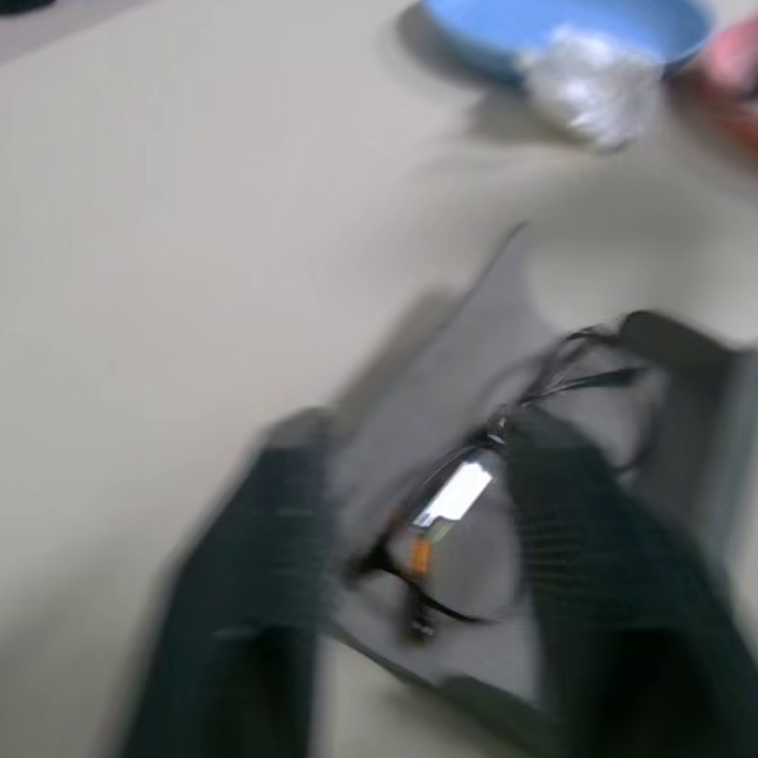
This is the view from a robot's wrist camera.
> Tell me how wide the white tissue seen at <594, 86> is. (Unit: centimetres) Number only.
5.3
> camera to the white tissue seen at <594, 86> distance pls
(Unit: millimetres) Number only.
344
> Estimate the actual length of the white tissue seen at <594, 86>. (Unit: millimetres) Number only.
78
